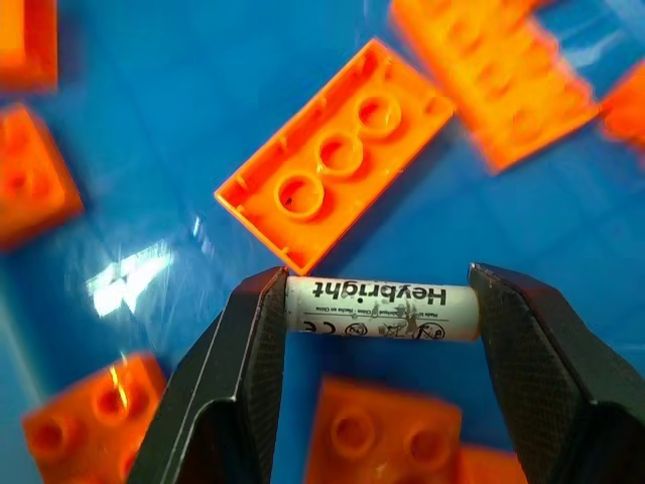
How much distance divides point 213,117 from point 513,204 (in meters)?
0.097

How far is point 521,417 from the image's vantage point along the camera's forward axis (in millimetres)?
72

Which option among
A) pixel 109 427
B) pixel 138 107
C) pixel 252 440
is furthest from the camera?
pixel 138 107

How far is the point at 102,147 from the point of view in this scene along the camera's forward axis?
12.3 cm

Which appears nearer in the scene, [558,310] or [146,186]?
[558,310]

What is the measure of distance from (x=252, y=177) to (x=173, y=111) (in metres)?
0.039

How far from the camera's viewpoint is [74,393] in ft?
0.306

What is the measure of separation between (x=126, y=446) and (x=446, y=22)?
14.8cm

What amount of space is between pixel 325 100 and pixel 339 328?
6.5 centimetres

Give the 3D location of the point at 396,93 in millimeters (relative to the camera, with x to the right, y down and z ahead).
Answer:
(24, -46, 122)

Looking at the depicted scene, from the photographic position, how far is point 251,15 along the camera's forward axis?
0.136 meters

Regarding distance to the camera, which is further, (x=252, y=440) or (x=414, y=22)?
(x=414, y=22)

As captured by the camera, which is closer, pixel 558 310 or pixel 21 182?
pixel 558 310

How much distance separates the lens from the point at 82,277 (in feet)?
0.369

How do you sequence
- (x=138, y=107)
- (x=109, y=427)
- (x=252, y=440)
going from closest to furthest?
(x=252, y=440) → (x=109, y=427) → (x=138, y=107)

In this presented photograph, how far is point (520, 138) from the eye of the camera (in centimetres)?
11.8

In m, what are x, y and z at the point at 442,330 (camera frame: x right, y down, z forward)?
(0.030, 0.021, 0.095)

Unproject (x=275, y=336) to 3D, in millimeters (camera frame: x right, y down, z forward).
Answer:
(-9, 20, 83)

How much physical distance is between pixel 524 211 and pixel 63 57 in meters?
0.155

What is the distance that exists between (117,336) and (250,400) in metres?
0.064

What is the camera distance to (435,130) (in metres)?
0.118

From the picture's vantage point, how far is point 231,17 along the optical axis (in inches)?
5.33

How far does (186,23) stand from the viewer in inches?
5.30
